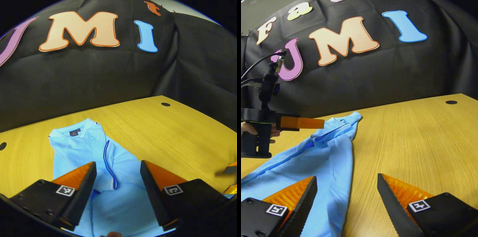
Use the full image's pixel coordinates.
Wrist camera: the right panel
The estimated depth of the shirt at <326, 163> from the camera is 0.274 metres.
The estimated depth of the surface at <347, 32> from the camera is 0.546 metres.
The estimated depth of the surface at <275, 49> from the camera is 0.623 metres.
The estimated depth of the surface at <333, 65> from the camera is 0.639 metres.
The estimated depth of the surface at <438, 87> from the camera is 0.574 metres.
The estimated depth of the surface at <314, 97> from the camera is 0.738 metres.
